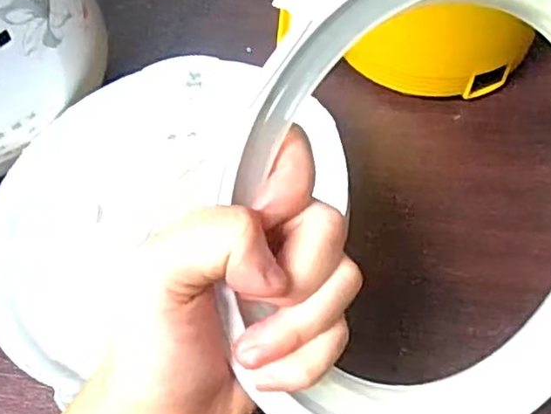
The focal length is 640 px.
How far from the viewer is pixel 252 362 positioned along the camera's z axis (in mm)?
219

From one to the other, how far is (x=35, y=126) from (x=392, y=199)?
9.21 inches

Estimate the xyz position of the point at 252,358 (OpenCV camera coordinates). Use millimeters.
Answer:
(-7, 50, 219)

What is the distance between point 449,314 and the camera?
0.374 meters

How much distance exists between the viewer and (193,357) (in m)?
0.205

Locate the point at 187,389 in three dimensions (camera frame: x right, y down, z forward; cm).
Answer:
(-2.7, 5.7, 20.9)

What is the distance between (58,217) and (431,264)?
234 mm

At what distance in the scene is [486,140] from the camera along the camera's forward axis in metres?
0.443

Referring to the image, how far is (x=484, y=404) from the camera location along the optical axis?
0.920 feet

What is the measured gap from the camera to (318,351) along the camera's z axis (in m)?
0.223

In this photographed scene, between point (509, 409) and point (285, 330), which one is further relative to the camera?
point (509, 409)

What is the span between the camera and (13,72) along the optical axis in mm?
365

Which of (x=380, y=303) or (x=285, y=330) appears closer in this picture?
(x=285, y=330)

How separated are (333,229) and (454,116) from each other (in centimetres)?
27.2

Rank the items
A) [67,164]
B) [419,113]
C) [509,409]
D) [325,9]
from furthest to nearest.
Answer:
[419,113] → [67,164] → [509,409] → [325,9]

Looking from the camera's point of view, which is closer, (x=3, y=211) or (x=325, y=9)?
(x=325, y=9)

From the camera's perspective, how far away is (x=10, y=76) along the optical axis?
365mm

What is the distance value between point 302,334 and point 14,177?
0.818 feet

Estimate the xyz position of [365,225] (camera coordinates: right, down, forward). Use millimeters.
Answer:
(60, 12, 417)

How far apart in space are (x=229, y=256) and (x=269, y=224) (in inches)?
0.91

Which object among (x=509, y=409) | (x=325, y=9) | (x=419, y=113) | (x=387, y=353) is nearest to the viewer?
(x=325, y=9)

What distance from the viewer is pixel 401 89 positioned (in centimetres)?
46.7

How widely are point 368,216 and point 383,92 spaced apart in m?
0.104
